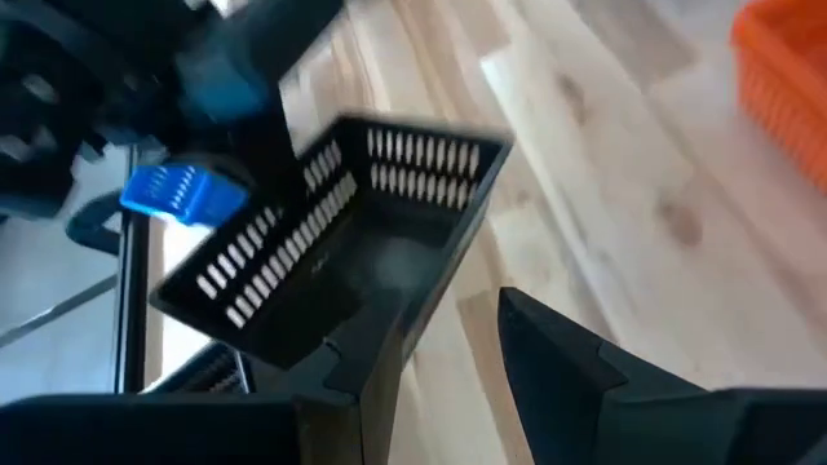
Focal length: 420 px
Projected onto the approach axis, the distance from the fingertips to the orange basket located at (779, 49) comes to 13.6cm.
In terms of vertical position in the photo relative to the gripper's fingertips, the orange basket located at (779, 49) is further up.
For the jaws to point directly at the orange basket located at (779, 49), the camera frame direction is up.
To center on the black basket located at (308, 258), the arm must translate left.
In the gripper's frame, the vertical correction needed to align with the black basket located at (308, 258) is 2.7cm down.
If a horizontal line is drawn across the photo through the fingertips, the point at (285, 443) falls below it.
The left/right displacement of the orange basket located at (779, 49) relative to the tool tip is 17.5cm to the right.
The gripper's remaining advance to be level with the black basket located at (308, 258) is 9.7cm.
